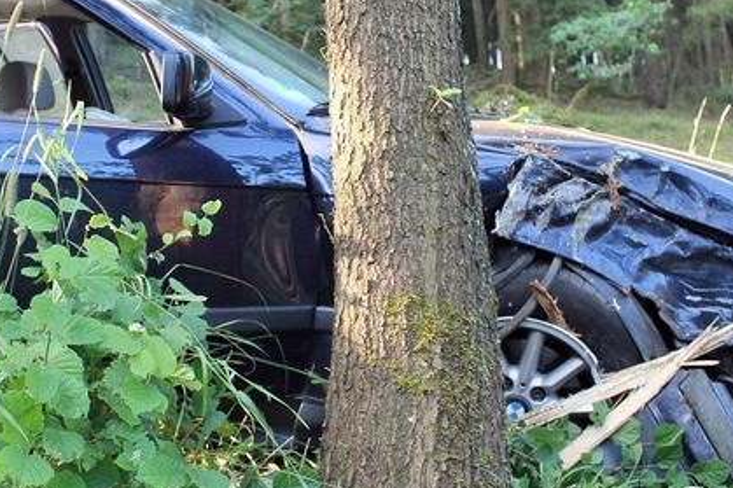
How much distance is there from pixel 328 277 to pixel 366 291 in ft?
2.43

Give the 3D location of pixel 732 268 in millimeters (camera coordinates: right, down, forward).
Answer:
(1145, 73, 3197)

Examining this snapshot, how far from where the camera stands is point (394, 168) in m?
2.26

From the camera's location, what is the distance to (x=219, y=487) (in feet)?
6.64

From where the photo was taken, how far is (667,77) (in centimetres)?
2489

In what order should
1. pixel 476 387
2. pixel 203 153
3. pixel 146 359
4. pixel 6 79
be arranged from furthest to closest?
pixel 6 79, pixel 203 153, pixel 476 387, pixel 146 359

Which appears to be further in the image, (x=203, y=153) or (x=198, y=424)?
(x=203, y=153)

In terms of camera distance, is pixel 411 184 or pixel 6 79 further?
pixel 6 79

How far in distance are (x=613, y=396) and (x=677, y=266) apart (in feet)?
1.73

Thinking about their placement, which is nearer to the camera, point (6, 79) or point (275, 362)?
point (275, 362)

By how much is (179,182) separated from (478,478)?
4.07 feet

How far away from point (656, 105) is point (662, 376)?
22.4m

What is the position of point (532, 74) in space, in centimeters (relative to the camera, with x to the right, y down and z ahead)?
(384, -395, 2294)

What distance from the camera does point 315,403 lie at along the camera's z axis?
2.99 meters

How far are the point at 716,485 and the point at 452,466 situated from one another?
0.89 metres

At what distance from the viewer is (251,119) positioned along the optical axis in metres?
2.99

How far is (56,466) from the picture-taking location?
202 cm

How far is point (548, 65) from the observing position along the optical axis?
2256cm

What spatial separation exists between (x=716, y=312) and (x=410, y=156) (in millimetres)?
1370

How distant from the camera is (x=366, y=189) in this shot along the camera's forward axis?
2281mm

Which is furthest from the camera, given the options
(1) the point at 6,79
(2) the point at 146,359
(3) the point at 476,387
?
(1) the point at 6,79

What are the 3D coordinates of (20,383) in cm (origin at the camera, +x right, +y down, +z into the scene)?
(-70, 28, 195)

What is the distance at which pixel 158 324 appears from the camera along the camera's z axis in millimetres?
2103
